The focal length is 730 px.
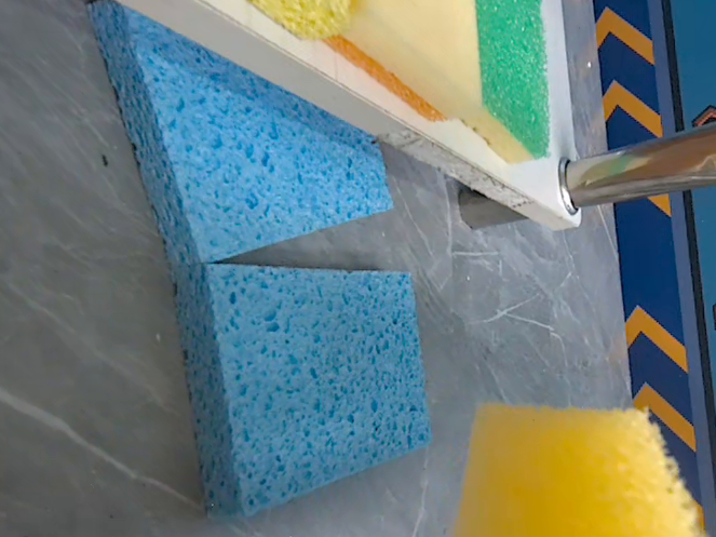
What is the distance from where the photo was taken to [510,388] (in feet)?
1.508

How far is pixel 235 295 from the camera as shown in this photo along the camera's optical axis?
0.853 ft

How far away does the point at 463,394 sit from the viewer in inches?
16.04

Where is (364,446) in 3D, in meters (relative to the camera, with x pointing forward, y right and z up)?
(0.301, 0.004, -0.068)

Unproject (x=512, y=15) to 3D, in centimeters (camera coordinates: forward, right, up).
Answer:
(31.2, 6.7, 9.8)

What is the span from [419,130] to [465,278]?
16.5cm

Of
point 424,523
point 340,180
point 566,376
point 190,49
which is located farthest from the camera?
point 566,376

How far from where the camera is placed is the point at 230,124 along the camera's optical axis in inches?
10.90

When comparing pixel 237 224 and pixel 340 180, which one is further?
pixel 340 180

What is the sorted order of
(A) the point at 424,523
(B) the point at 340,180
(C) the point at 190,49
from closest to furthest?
(C) the point at 190,49
(B) the point at 340,180
(A) the point at 424,523

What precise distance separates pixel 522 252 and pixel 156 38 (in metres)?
0.312

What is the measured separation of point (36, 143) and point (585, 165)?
10.45 inches

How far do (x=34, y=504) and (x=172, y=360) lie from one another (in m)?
0.058

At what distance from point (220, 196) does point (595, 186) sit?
0.706 feet

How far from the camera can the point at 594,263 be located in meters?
0.652

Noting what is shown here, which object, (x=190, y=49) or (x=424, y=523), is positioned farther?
(x=424, y=523)

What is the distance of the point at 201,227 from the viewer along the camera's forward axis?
0.257 m

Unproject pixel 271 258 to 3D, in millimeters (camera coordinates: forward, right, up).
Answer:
(300, -29, 2)

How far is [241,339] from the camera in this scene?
10.17 inches

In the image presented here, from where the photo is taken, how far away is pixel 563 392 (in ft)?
1.762

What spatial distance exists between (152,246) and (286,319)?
4.8 centimetres

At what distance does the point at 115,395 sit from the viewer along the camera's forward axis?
0.779 ft
